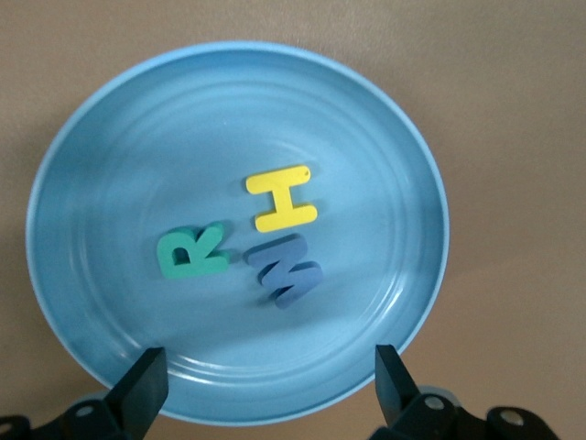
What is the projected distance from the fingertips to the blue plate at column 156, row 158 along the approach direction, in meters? About 0.014 m
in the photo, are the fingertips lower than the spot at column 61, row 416 No
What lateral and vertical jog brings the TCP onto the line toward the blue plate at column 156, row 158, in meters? Left by 0.055 m / up by 0.089 m
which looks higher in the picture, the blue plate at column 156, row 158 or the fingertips The blue plate at column 156, row 158
